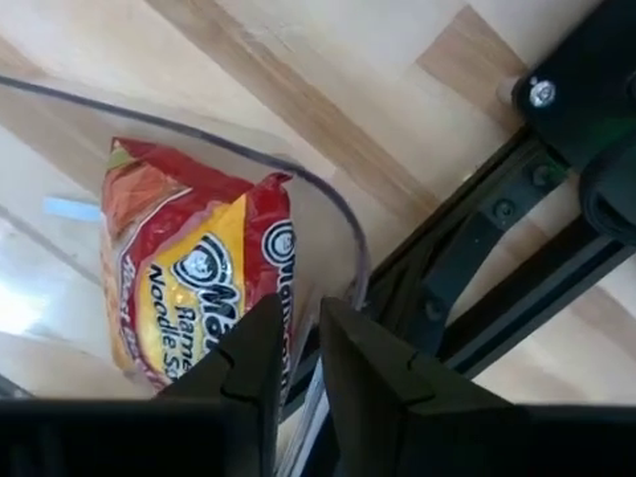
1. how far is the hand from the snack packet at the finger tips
5.3 centimetres
